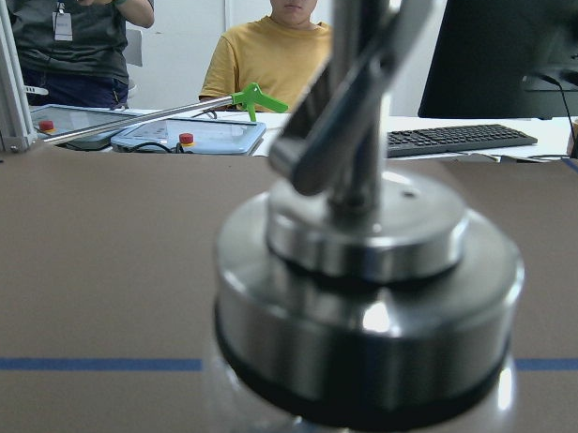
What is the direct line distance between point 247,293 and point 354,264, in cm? Just about 4.4 cm.
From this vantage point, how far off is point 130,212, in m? 0.460 m from the camera.
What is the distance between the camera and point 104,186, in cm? It's roughly 51.4 cm from the lens.
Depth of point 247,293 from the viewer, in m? It's about 0.174 m away.
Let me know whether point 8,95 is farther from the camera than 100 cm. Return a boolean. false
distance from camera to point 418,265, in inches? Approximately 6.8 in.
